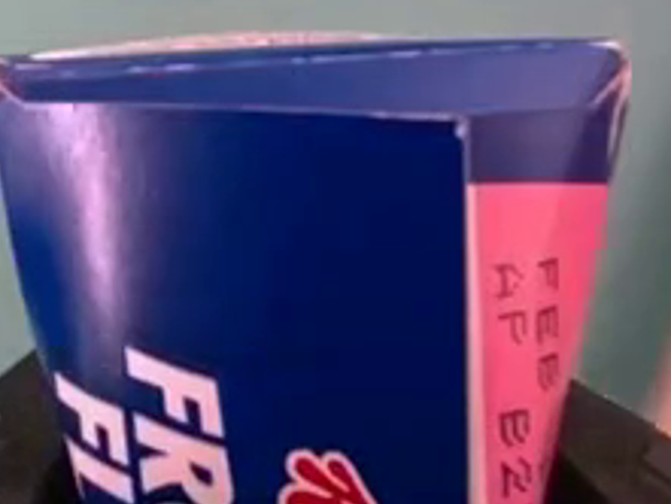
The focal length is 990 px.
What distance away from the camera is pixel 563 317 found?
6.6 centimetres

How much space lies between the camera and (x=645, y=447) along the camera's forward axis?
0.08m

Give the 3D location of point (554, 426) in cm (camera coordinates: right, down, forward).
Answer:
(1.4, 1.1, 6.9)

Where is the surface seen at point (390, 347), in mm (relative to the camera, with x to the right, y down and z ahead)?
(3, 6, 62)

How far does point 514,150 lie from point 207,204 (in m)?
0.02

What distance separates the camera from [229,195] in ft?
0.20

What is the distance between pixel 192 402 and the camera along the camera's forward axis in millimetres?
64

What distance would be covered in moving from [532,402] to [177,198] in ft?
0.09

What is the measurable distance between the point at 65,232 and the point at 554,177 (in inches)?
1.21

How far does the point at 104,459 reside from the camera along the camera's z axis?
67mm

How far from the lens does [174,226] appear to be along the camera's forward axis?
2.40 inches

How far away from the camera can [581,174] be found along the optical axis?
6.3 centimetres

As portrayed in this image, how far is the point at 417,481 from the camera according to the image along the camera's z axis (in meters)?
0.06

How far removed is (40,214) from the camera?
6.4cm

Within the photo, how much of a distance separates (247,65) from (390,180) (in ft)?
0.04

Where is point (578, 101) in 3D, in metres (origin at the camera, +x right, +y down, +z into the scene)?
(0.014, -0.009, 0.061)

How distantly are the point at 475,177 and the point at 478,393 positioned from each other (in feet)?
0.04
